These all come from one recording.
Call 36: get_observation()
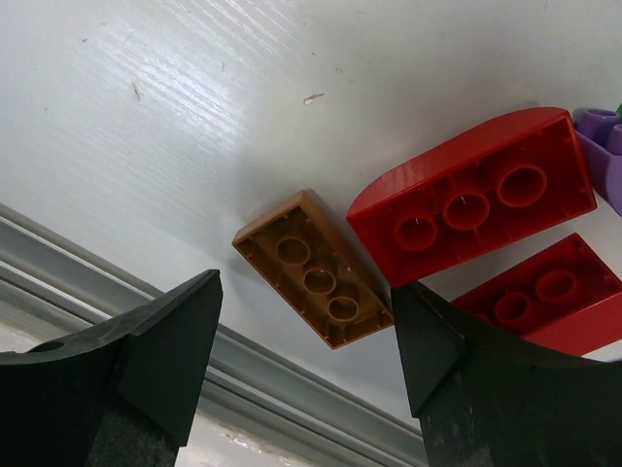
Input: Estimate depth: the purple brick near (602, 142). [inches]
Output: 4.0 inches.
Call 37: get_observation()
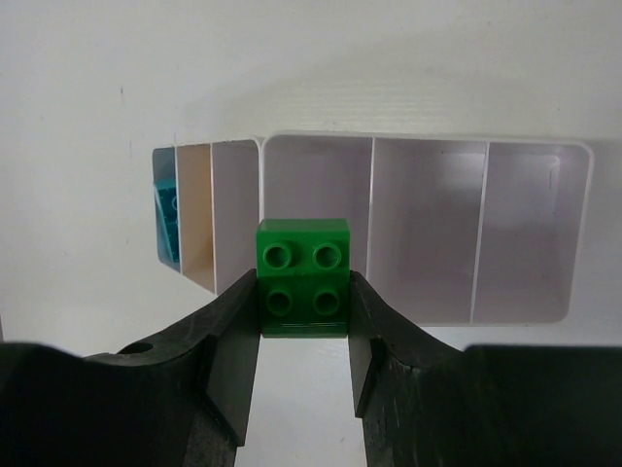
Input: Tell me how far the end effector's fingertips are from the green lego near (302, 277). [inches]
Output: 0.9 inches.
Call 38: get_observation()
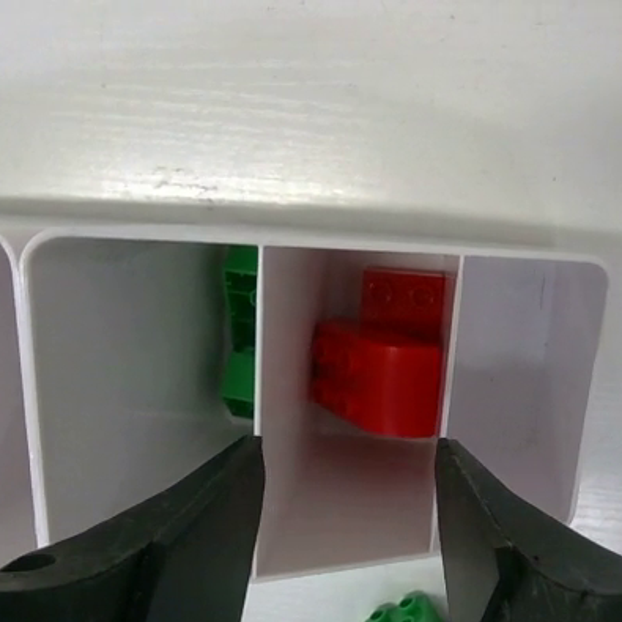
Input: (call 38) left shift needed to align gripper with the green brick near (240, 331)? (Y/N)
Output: Y.
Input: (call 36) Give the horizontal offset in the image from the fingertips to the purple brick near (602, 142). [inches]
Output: Right 3.2 inches.
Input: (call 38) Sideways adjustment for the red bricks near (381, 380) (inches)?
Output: Right 0.4 inches.
